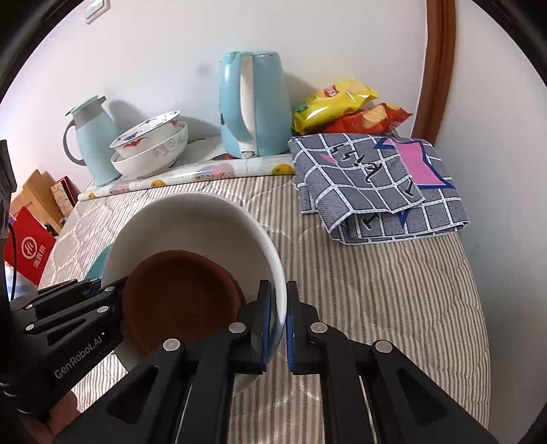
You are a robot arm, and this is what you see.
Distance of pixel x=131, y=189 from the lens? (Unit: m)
From the lens, pixel x=131, y=189 is about 0.371 m away.
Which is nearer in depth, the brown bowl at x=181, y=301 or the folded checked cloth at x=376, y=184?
Comparing the brown bowl at x=181, y=301 and the folded checked cloth at x=376, y=184, the smaller distance from the camera belongs to the brown bowl.
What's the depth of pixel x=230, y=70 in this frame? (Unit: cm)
Relative to the camera, pixel x=230, y=70 sits at a depth of 22.4 cm.
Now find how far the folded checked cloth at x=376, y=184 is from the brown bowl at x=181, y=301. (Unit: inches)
The distance of the brown bowl at x=181, y=301 from the folded checked cloth at x=376, y=184 is about 11.1 in.
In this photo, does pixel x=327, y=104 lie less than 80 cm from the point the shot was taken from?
yes
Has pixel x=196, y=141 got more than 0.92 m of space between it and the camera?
no
